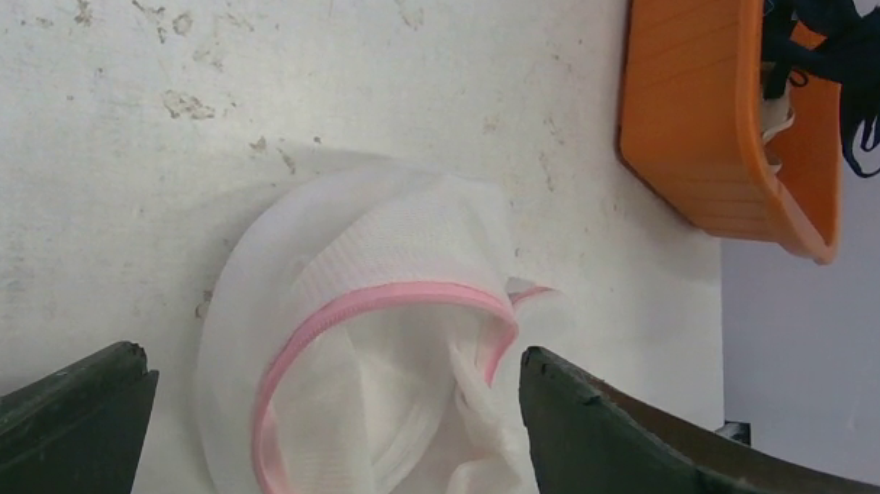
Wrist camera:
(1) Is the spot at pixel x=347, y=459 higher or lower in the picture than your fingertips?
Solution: lower
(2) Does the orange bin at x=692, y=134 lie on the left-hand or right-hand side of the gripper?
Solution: right
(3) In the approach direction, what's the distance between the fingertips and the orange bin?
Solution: 28.4 centimeters
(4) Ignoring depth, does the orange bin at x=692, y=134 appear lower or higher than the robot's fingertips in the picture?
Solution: higher
